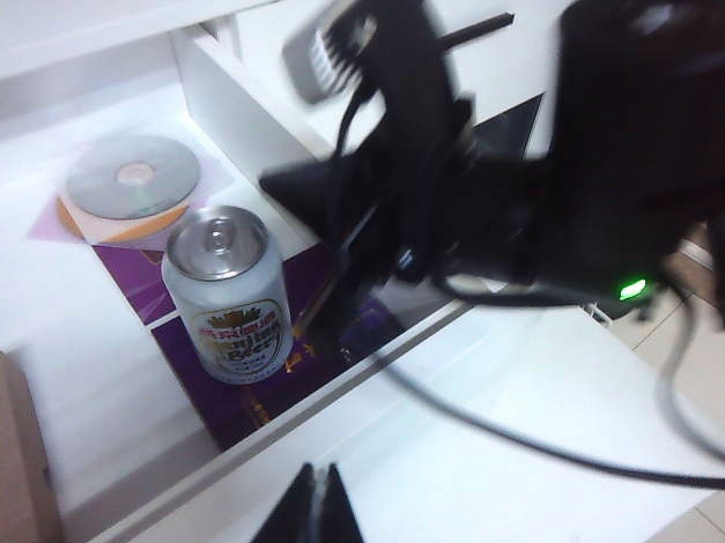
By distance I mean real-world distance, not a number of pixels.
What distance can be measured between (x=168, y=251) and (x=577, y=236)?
20.9 cm

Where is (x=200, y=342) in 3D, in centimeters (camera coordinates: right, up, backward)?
(-10.3, -4.5, -33.6)

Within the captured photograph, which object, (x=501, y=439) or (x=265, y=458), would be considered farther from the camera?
(x=501, y=439)

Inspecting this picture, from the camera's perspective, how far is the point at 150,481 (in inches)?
13.82

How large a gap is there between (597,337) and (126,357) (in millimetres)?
502

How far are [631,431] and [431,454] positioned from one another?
21.1cm

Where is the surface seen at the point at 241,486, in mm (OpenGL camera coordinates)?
(-59, -104, -255)

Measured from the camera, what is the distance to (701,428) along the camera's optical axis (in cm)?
54.5

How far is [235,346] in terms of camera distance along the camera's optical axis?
0.34 m

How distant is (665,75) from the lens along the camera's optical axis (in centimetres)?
14.2

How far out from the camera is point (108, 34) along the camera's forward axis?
40.0 cm

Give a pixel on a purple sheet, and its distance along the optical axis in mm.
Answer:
(236, 410), 380 mm

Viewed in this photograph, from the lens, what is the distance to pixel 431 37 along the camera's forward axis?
0.667ft

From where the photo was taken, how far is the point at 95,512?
0.33 m

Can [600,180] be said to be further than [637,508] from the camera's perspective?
No

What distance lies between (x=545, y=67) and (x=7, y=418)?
0.80 metres

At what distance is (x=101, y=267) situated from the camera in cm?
45.7

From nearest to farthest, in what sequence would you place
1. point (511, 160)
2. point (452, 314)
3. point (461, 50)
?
point (511, 160)
point (452, 314)
point (461, 50)
